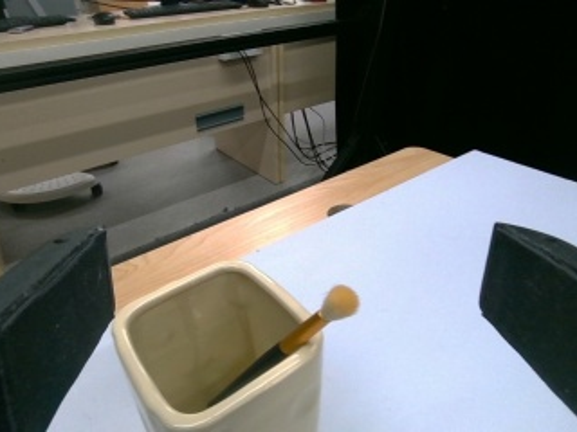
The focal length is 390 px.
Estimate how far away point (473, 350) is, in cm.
28.9
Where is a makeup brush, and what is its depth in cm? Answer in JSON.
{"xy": [339, 301], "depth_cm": 14.5}
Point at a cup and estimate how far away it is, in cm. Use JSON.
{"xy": [193, 332], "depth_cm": 22.6}
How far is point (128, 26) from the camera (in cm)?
118.3
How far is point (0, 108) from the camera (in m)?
1.110
